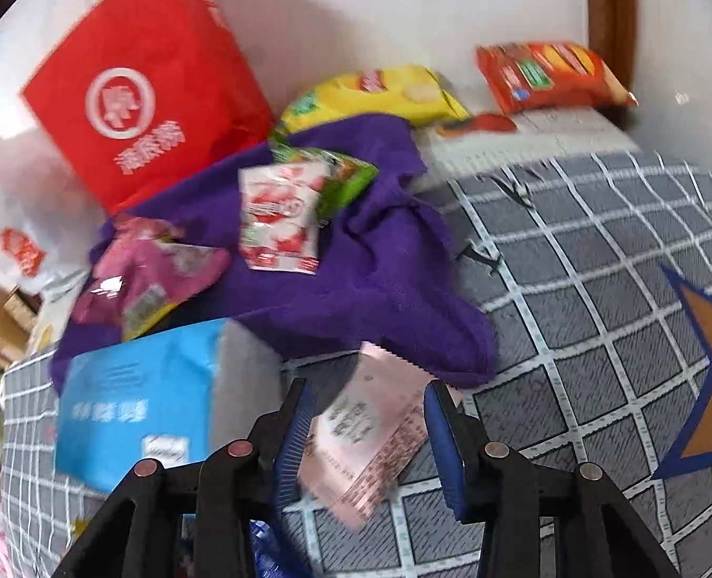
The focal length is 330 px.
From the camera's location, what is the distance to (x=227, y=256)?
23.6cm

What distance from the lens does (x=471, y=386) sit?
140 millimetres

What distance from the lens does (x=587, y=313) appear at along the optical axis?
139 millimetres

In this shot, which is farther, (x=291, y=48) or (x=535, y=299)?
(x=291, y=48)

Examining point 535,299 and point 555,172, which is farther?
point 555,172

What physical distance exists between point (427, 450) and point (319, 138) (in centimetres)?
26.4

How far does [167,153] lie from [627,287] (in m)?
0.408

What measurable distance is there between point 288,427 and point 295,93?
0.392m

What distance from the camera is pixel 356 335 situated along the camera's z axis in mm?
151

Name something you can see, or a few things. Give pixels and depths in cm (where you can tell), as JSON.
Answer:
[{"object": "pale pink sachet", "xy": [368, 442]}, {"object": "yellow chip bag", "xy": [378, 95], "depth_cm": 28.2}, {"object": "blue packet", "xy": [136, 400], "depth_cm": 11.7}, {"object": "orange snack bag", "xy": [547, 73], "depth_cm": 25.3}]

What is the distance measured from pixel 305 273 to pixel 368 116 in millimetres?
160

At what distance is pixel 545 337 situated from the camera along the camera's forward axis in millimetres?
139

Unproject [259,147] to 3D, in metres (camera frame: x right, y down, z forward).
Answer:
(-0.095, -0.138, 0.285)

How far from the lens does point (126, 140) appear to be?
25.7 cm

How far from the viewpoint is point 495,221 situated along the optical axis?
0.189m

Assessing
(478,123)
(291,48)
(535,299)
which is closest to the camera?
(535,299)

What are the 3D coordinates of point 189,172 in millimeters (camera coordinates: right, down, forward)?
(-180, -127, 302)

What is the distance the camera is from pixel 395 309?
0.455 ft
